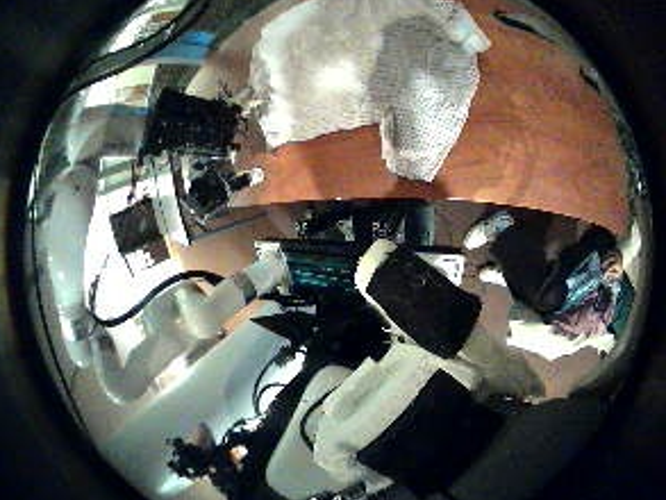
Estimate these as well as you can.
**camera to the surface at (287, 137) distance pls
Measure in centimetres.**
approx. 29.5cm

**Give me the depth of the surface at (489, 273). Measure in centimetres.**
approx. 75.5cm

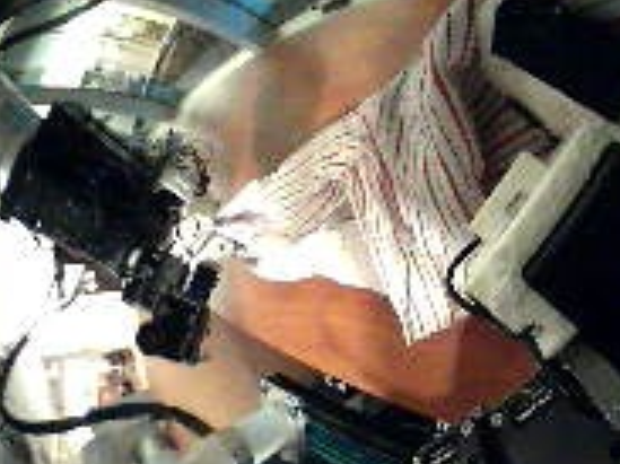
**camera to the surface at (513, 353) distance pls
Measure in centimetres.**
approx. 17.9cm

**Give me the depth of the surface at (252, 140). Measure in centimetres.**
approx. 52.4cm

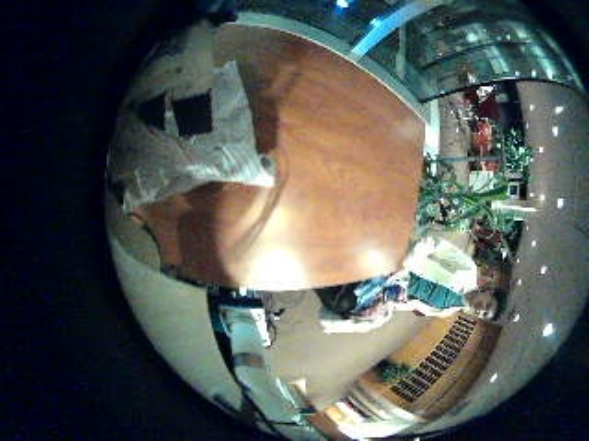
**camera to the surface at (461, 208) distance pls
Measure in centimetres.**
approx. 76.5cm

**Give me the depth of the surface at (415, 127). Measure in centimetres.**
approx. 46.1cm

